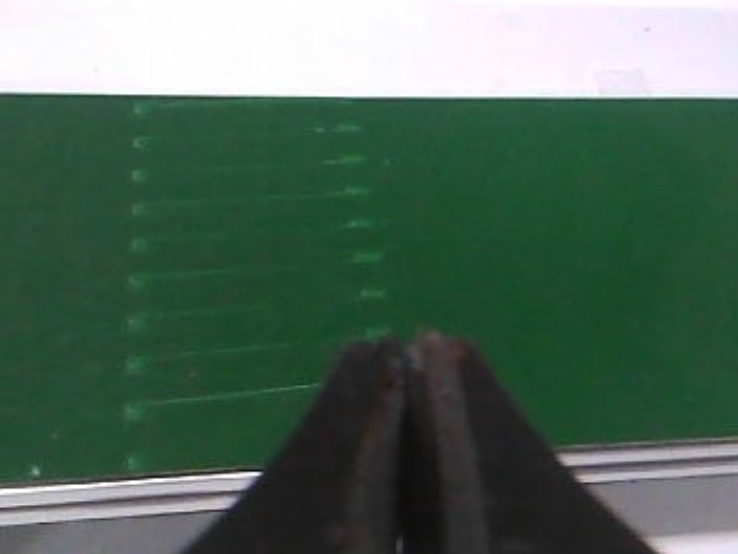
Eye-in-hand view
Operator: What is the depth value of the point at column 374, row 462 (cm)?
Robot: 9.1 cm
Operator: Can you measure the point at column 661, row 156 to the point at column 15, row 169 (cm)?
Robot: 23.2 cm
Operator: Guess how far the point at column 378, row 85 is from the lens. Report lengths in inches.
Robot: 19.3 in
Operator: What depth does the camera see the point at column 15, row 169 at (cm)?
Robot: 34.6 cm
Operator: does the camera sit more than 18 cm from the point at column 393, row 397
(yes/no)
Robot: no
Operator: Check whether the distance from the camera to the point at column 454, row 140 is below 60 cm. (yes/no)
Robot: yes
